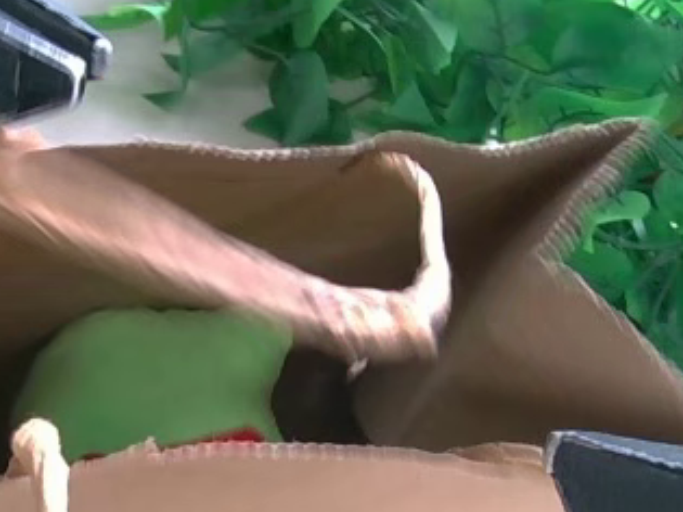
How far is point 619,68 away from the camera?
40.8 centimetres

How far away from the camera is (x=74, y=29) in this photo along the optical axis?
14.1 centimetres

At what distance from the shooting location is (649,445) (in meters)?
0.097

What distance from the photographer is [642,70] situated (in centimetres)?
40.6

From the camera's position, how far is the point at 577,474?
0.336 feet
